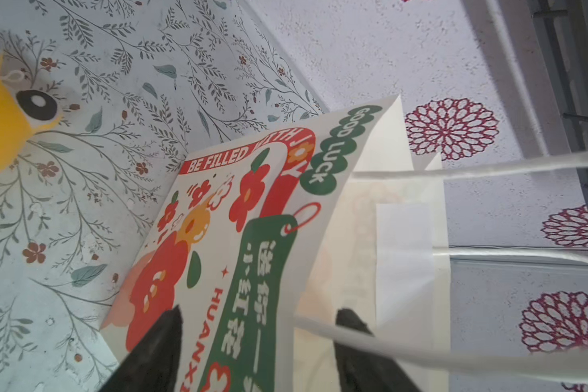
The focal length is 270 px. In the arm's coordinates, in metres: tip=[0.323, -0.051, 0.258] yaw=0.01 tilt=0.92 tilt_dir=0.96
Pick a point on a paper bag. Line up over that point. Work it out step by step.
Paper bag: at (262, 201)
Spot straight below the gripper: (107, 270)
Offset right in the image ≈ 0.044 m
Offset up in the image ≈ 0.051 m
Image right, in the arm's axes = (cos(yaw), sin(yaw)) = (cos(0.01), sin(0.01)) = (1.000, 0.010)
Image up, in the arm's axes = (-sin(yaw), cos(yaw)) = (-0.010, 1.000)
Move = offset right × image right + offset up × image up = 0.044 × (1.000, 0.010) + 0.051 × (-0.010, 1.000) = (0.043, 0.051) m
Goal = tip + move = (0.323, -0.051) + (0.043, 0.051) = (0.366, 0.000) m
Length of the move = √(0.043² + 0.051²) = 0.067 m
Lined up before the move (within 0.02 m)? 0.067 ≥ 0.02, so no
